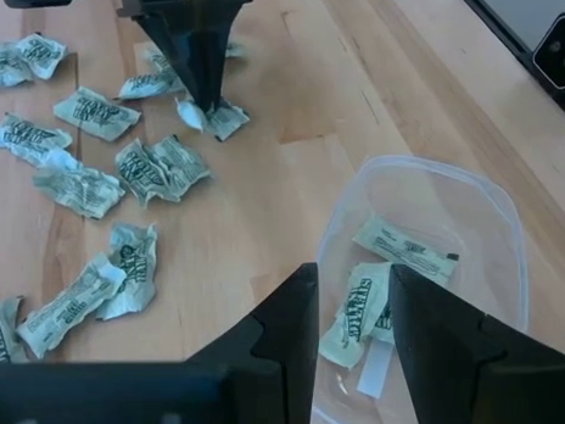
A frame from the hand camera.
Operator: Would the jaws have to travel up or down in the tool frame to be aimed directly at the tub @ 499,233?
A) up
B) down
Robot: B) down
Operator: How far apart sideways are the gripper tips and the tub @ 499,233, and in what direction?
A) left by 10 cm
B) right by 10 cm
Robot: B) right by 10 cm
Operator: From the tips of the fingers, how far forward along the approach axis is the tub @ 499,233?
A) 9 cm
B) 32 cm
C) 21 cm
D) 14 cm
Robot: D) 14 cm
